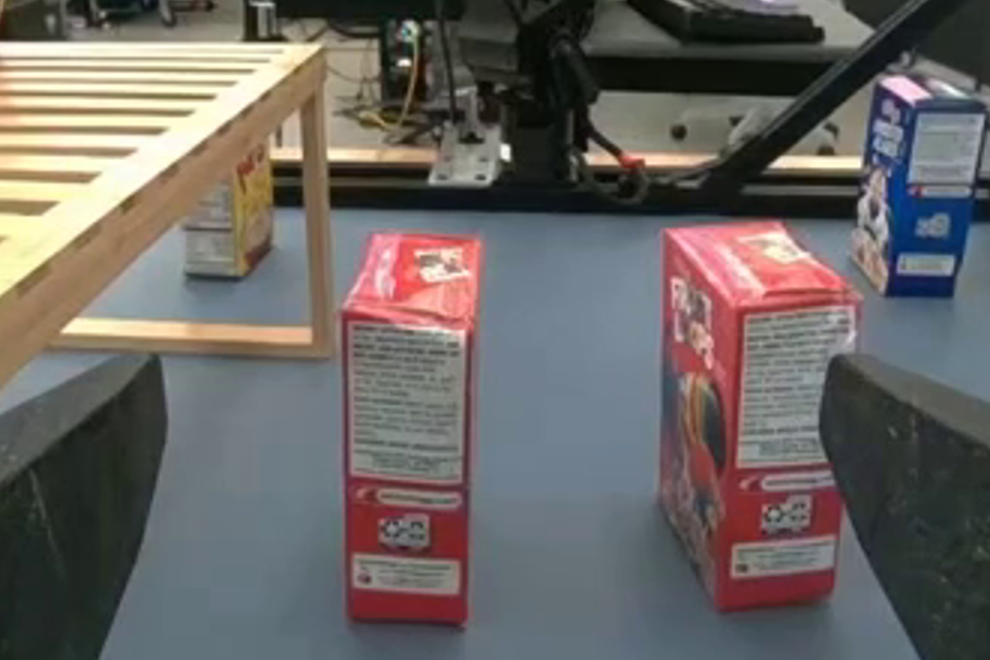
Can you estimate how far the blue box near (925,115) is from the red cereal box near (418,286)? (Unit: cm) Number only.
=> 39.1
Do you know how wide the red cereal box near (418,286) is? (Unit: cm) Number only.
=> 4.0
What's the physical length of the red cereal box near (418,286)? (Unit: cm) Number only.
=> 13.2
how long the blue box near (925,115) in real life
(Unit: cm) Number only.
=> 13.0
